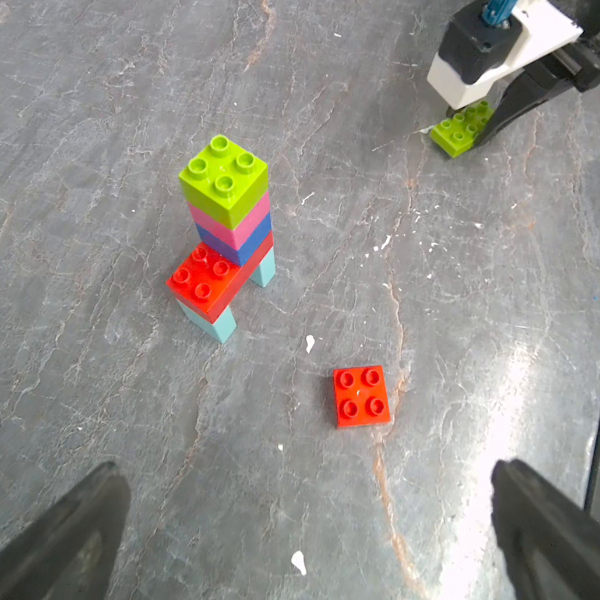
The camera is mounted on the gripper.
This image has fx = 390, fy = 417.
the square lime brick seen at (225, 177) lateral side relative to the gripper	Left.
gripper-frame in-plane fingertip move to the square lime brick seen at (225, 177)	40 mm left, 35 mm up.
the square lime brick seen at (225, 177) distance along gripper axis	119 mm.
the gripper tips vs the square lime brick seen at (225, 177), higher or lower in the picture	Lower.
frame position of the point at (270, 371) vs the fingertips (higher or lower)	Higher.
